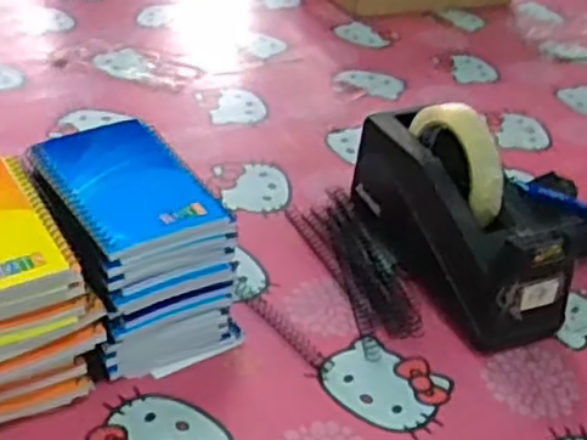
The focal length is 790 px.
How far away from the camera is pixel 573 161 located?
0.825 meters

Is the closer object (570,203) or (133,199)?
(133,199)

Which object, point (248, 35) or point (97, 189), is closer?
point (97, 189)

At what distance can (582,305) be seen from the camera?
2.055ft

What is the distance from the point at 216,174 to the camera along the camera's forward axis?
0.728 m

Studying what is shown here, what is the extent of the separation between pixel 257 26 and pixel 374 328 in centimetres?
54.6

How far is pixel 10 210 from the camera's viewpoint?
0.478 meters

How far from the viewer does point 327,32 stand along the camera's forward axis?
1015 mm

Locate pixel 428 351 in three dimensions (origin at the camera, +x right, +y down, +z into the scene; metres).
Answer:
(0.096, 0.094, 0.565)

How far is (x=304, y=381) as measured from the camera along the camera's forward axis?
53.6 cm

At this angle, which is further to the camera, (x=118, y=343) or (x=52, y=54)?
(x=52, y=54)

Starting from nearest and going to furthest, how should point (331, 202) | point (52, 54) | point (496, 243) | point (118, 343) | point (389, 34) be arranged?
point (118, 343) → point (496, 243) → point (331, 202) → point (52, 54) → point (389, 34)

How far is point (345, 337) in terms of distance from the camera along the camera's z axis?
572mm

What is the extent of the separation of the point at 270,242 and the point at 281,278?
0.043 meters

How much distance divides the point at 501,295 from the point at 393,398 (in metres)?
0.103

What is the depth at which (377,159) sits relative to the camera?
0.650m

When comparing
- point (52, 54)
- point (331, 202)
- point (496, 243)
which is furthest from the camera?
point (52, 54)

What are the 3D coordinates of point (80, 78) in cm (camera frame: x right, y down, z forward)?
(-23.0, -15.3, 85.5)

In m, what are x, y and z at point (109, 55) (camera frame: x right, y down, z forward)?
(-0.210, -0.189, 0.905)

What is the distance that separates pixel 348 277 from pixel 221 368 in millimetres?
137

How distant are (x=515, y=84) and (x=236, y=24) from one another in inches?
13.84

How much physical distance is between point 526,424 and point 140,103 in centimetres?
50.5

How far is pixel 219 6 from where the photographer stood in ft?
3.427
